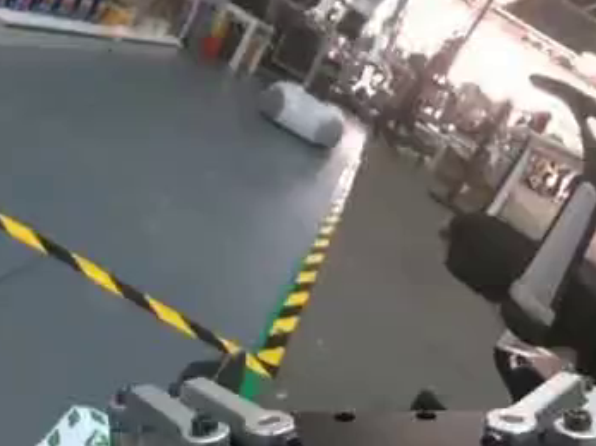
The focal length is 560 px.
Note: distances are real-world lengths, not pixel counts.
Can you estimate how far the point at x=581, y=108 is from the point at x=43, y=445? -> 33.8 in.
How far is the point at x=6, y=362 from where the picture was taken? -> 34.7 in.
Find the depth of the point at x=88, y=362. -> 38.3 in.
